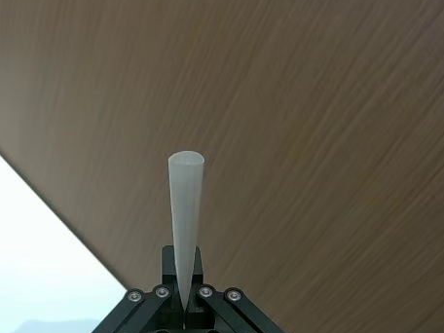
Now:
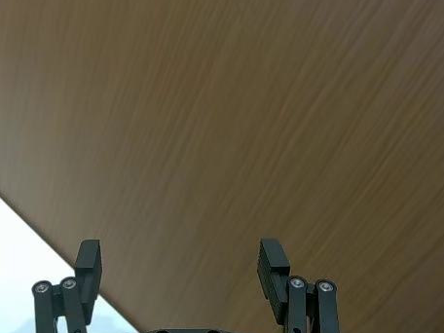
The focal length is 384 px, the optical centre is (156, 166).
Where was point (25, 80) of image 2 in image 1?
[56, 71]
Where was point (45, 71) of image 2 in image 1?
[76, 63]
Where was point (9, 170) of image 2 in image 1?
[38, 160]
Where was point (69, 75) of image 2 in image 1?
[101, 69]
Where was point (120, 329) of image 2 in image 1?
hidden
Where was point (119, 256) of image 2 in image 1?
[145, 251]
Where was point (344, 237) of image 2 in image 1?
[381, 251]
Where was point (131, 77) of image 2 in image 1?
[165, 74]
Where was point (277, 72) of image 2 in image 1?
[320, 78]
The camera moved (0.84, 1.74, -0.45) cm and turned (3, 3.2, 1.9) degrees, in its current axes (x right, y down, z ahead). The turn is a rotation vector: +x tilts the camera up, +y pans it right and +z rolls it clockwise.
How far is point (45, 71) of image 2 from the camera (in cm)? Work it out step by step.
Match in image 1: (76, 63)
Lens distortion: small
Corrected for the turn = (76, 63) rotated by (-3, -3.2, -1.9) degrees = (51, 86)
Disparity in y = 86 - 71 = 15 px
Pixels from centre = 86 - 166 = -80 px
Depth = (focal length * move down - pixels from centre * move ahead) / disparity = (384 * 1.74 - (-80) * (-0.45)) / 15 = (668.16 - 36) / 15 = 632.16 / 15 = 42.1 cm
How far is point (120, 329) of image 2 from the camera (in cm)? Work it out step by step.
Match in image 1: hidden, so can't triangulate
Depth by eye ~ 41.1 cm
